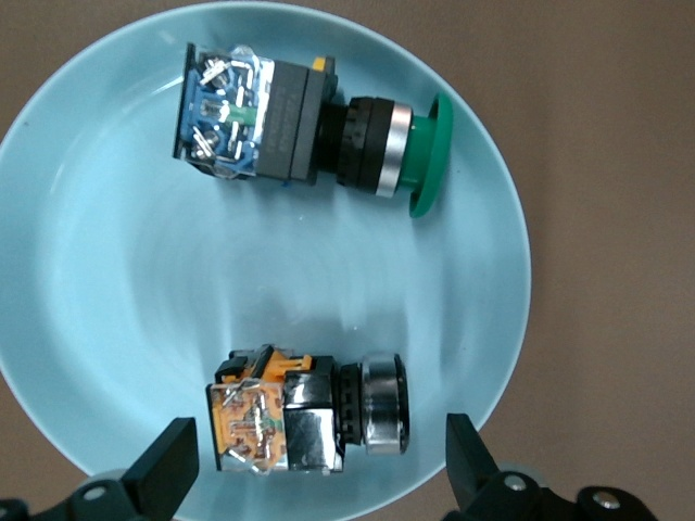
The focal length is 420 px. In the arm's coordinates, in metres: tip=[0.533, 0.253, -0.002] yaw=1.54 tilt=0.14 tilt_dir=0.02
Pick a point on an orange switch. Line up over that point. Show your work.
Orange switch: at (293, 419)
Spot straight below the gripper: (324, 424)
Gap right in the picture ~ -0.009 m
Gap up in the picture ~ 0.017 m
Picture right, in the arm's axes = (cos(yaw), sin(yaw)) = (cos(1.54), sin(1.54)) = (0.031, 1.000)
Picture up, in the arm's axes = (-sin(yaw), cos(yaw)) = (-1.000, 0.031)
Move = gap right * picture right + gap up * picture up = -0.009 * (0.031, 1.000) + 0.017 * (-1.000, 0.031) = (-0.017, -0.008) m
New position = tip + move = (0.533, 0.253) + (-0.017, -0.008) = (0.516, 0.245) m
Length of the move = sqrt((-0.017)**2 + (-0.008)**2) = 0.019 m
Lined up before the move (within 0.02 m)? 0.019 < 0.02, so yes
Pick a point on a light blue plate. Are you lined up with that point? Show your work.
Light blue plate: at (97, 282)
Spot straight below the gripper: (324, 424)
Gap right in the picture ~ -0.084 m
Gap up in the picture ~ 0.058 m
Picture right, in the arm's axes = (cos(yaw), sin(yaw)) = (cos(1.54), sin(1.54)) = (0.031, 1.000)
Picture up, in the arm's axes = (-sin(yaw), cos(yaw)) = (-1.000, 0.031)
Move = gap right * picture right + gap up * picture up = -0.084 * (0.031, 1.000) + 0.058 * (-1.000, 0.031) = (-0.061, -0.082) m
New position = tip + move = (0.533, 0.253) + (-0.061, -0.082) = (0.472, 0.171) m
Length of the move = sqrt((-0.061)**2 + (-0.082)**2) = 0.102 m
Lined up (within 0.02 m)? 0.102 >= 0.02, so no
